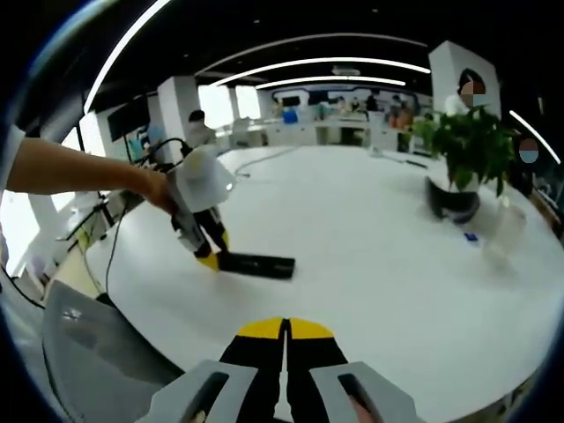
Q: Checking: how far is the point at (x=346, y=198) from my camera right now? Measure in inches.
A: Looks like 18.5 in.
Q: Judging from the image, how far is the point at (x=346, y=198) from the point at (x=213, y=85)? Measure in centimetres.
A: The distance is about 496.8 cm.
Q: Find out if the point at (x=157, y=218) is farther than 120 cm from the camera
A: no
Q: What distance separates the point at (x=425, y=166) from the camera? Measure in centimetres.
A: Around 64.9 cm.
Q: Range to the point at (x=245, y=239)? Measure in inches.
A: Depth: 14.9 in.
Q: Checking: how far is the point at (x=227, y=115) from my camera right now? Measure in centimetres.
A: 414.8 cm.
